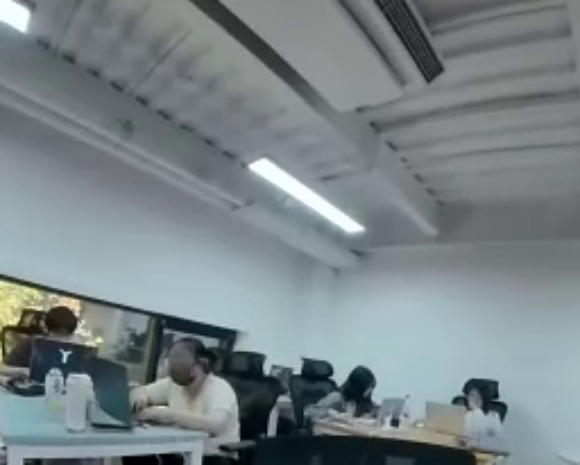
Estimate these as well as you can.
is the camera less than 20 feet away from point (259,309)
Reply YES or NO. YES
checking depth order, point (347,132) or point (291,275) nearer the camera? Point (347,132).
quick check: point (146,189) or point (397,75) closer to cam? Point (397,75) is in front.
What depth would a depth sensor at the camera report for point (334,248)? Around 13.0 feet.
Give me the depth of point (250,354). 6.9 feet from the camera.
Quick check: how far is point (334,248) from point (250,354)? Looks like 6.8 feet.
